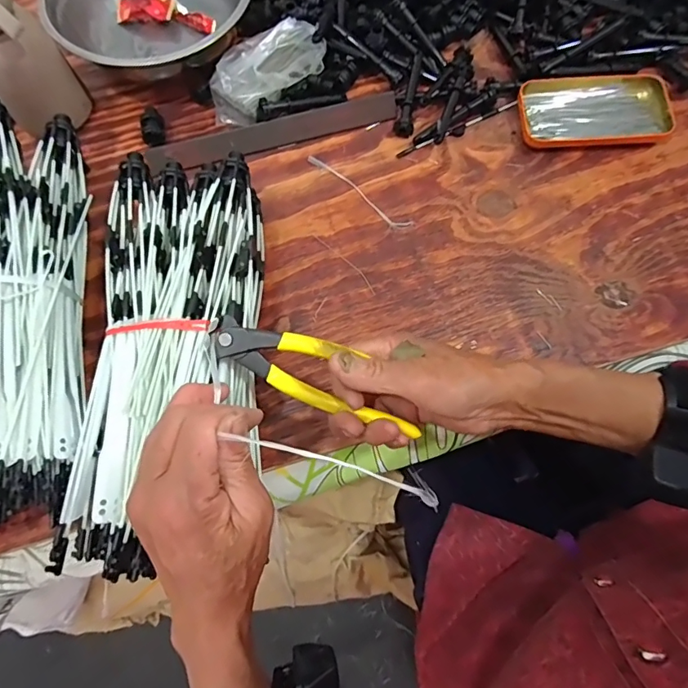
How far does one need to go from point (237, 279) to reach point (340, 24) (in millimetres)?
342

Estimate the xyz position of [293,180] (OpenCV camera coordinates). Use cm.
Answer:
(-5.2, -17.0, 48.0)

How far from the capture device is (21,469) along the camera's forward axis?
305mm

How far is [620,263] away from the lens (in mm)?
439

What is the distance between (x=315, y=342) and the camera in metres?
0.331

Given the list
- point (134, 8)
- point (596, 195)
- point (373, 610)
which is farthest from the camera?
point (373, 610)

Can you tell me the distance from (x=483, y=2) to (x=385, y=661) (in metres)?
1.201

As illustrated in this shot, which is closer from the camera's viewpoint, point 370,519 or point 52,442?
point 52,442

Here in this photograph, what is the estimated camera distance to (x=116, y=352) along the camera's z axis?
348 millimetres

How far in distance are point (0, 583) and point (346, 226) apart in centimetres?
43.5

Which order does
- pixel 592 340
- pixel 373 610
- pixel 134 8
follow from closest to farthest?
pixel 592 340, pixel 134 8, pixel 373 610

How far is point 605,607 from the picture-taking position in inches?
10.64

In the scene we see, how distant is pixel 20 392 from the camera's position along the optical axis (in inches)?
12.99

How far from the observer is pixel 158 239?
0.370 m

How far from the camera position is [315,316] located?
43.1 cm

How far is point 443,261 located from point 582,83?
249 millimetres

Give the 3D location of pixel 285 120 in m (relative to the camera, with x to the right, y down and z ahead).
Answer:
(-0.062, -0.237, 0.488)

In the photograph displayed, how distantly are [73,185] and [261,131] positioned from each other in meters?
0.191

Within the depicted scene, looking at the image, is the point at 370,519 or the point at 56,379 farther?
the point at 370,519

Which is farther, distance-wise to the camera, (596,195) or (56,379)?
(596,195)

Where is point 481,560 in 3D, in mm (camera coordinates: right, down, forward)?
(155, 243, 536)

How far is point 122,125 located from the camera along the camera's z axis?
0.517 meters

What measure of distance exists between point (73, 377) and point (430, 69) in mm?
469
